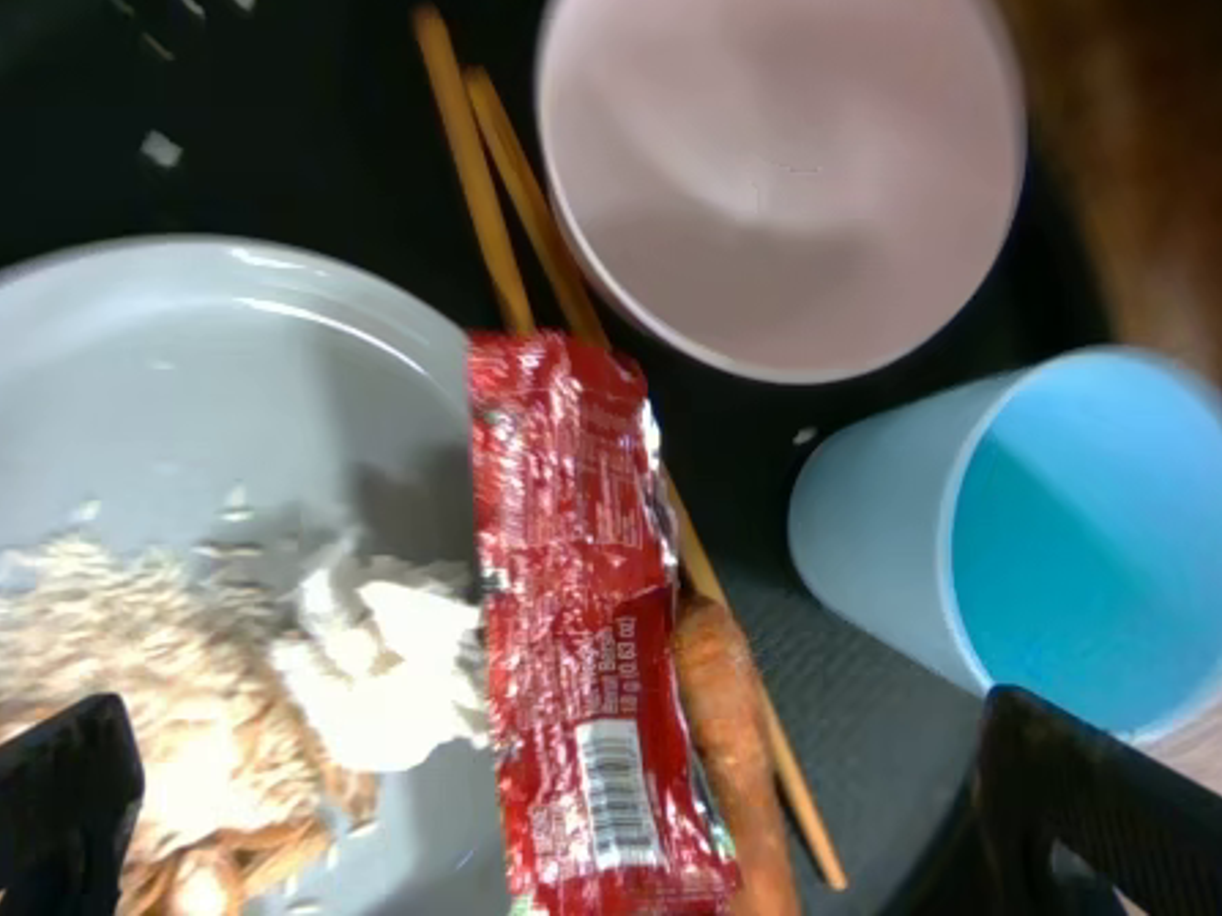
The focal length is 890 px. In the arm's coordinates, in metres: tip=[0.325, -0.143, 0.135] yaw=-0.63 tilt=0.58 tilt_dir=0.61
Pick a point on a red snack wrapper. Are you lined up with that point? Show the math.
Red snack wrapper: pixel (583, 613)
Where the gripper would land: (459, 615)
Error right in the image ≈ 0.026 m
Error up in the image ≈ 0.002 m
Image right, in the arm's axes = (cos(yaw), sin(yaw)) = (cos(-0.63), sin(-0.63)) = (0.808, -0.589)
Image up, in the arm's axes = (-sin(yaw), cos(yaw)) = (0.589, 0.808)
Move = error right × image right + error up × image up = 0.026 × (0.808, -0.589) + 0.002 × (0.589, 0.808) = (0.022, -0.014) m
Goal = tip + move = (0.325, -0.143) + (0.022, -0.014) = (0.347, -0.157) m
Distance to move = √(0.022² + (-0.014)²) = 0.026 m
Lined up (within 0.02 m)? 0.026 ≥ 0.02, so no
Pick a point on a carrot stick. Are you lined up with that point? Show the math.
Carrot stick: pixel (742, 750)
Where the gripper would land: (459, 615)
Error right in the image ≈ 0.072 m
Error up in the image ≈ -0.036 m
Image right, in the arm's axes = (cos(yaw), sin(yaw)) = (cos(-0.63), sin(-0.63)) = (0.808, -0.589)
Image up, in the arm's axes = (-sin(yaw), cos(yaw)) = (0.589, 0.808)
Move = error right × image right + error up × image up = 0.072 × (0.808, -0.589) + (-0.036) × (0.589, 0.808) = (0.037, -0.071) m
Goal = tip + move = (0.325, -0.143) + (0.037, -0.071) = (0.362, -0.214) m
Distance to move = √(0.037² + (-0.071)²) = 0.080 m
Lined up (within 0.02 m)? 0.080 ≥ 0.02, so no
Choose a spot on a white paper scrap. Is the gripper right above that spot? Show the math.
White paper scrap: pixel (381, 676)
Where the gripper would land: (459, 615)
Error right in the image ≈ -0.017 m
Error up in the image ≈ -0.015 m
Image right, in the arm's axes = (cos(yaw), sin(yaw)) = (cos(-0.63), sin(-0.63)) = (0.808, -0.589)
Image up, in the arm's axes = (-sin(yaw), cos(yaw)) = (0.589, 0.808)
Move = error right × image right + error up × image up = -0.017 × (0.808, -0.589) + (-0.015) × (0.589, 0.808) = (-0.023, -0.002) m
Goal = tip + move = (0.325, -0.143) + (-0.023, -0.002) = (0.302, -0.145) m
Distance to move = √((-0.023)² + (-0.002)²) = 0.023 m
Lined up (within 0.02 m)? 0.023 ≥ 0.02, so no
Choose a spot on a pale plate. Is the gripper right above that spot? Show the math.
Pale plate: pixel (97, 400)
Where the gripper would land: (459, 615)
Error right in the image ≈ -0.084 m
Error up in the image ≈ 0.049 m
Image right, in the arm's axes = (cos(yaw), sin(yaw)) = (cos(-0.63), sin(-0.63)) = (0.808, -0.589)
Image up, in the arm's axes = (-sin(yaw), cos(yaw)) = (0.589, 0.808)
Move = error right × image right + error up × image up = -0.084 × (0.808, -0.589) + 0.049 × (0.589, 0.808) = (-0.039, 0.089) m
Goal = tip + move = (0.325, -0.143) + (-0.039, 0.089) = (0.286, -0.054) m
Distance to move = √((-0.039)² + 0.089²) = 0.097 m
Lined up (within 0.02 m)? 0.097 ≥ 0.02, so no
